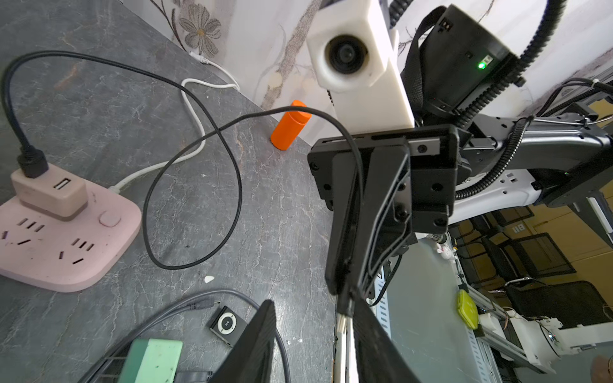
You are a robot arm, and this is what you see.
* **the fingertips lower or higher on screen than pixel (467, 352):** higher
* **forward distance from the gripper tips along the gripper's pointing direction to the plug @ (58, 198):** 0.106 meters
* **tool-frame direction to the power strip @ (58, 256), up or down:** down
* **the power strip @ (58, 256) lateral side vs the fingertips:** left
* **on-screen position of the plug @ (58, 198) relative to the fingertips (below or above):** above
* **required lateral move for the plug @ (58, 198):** left
